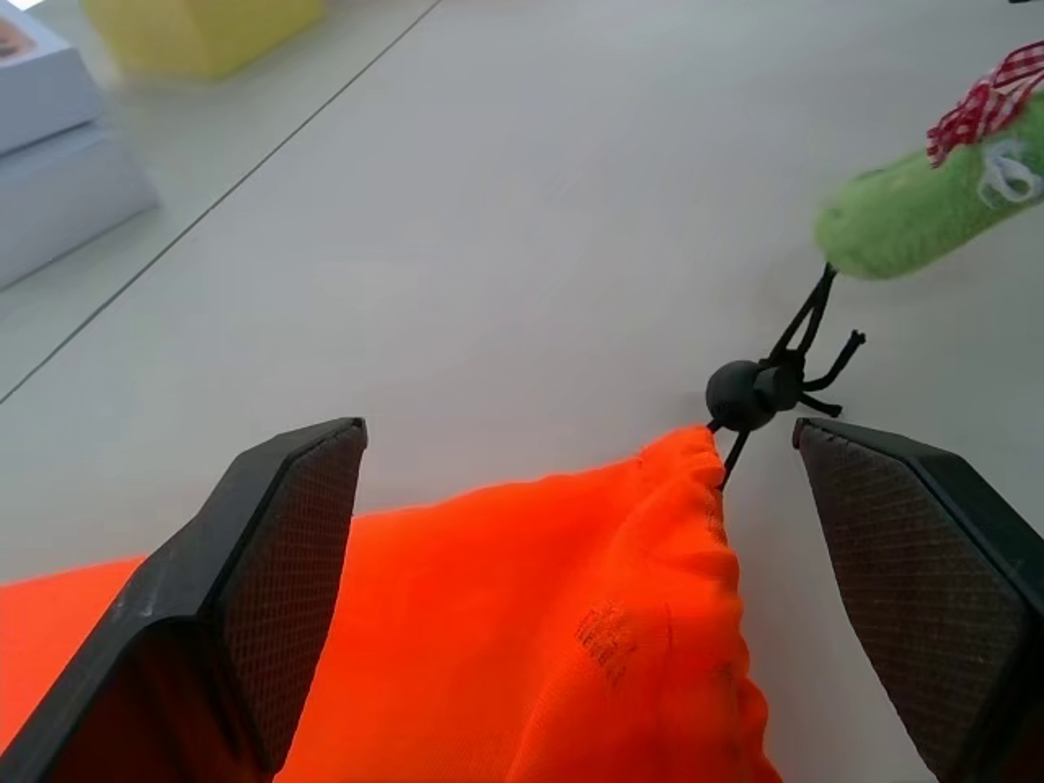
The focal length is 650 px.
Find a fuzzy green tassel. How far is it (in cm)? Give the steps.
Pixel: (901, 216)
Edge pixels: (922, 151), (963, 242)
Apparent size = sqrt((963 - 922)^2 + (242 - 151)^2) = 100 px
Actual size: about 2.2 cm
Depth = focal length * actual size / apparent size = 650 * 2.2 / 100 = 14.3 cm
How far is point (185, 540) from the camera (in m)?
0.063
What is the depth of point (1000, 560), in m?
0.060
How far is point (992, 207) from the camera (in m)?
0.136
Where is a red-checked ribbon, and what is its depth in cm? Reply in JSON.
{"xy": [999, 97], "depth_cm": 13.0}
